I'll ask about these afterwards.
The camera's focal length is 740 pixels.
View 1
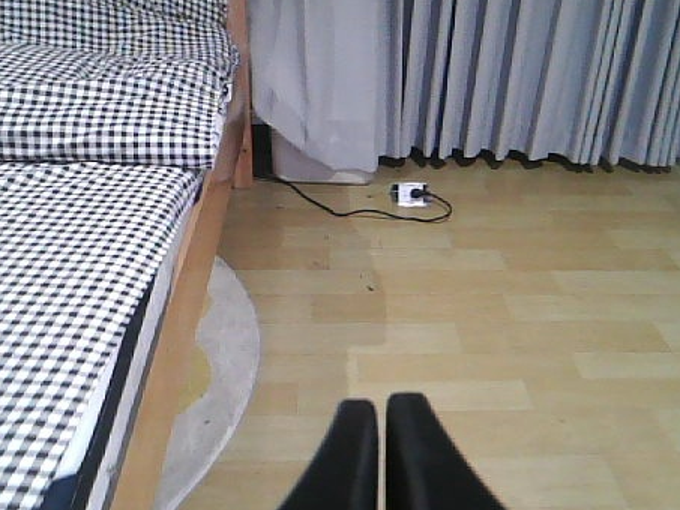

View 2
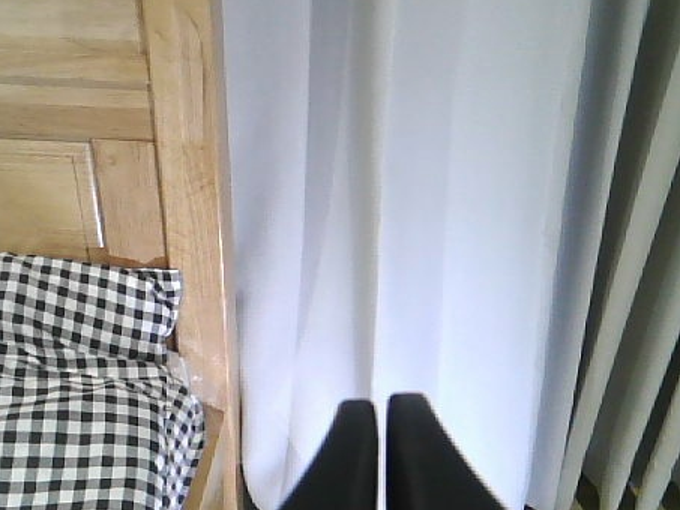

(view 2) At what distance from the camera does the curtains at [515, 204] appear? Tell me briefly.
Close to 0.88 m.
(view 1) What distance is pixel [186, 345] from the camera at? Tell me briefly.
Depth: 1.24 m.
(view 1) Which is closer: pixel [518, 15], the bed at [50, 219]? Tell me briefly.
The bed at [50, 219], by the look of it.
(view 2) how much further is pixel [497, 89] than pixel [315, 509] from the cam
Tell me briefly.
Roughly 0.75 m.
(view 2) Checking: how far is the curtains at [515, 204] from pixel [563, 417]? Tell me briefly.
Roughly 0.44 m.
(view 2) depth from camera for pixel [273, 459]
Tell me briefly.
Roughly 1.00 m from the viewpoint.
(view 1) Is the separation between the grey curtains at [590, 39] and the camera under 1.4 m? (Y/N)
N
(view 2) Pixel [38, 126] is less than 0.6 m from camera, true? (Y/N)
N
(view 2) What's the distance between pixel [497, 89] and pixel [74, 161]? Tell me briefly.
About 0.46 m.
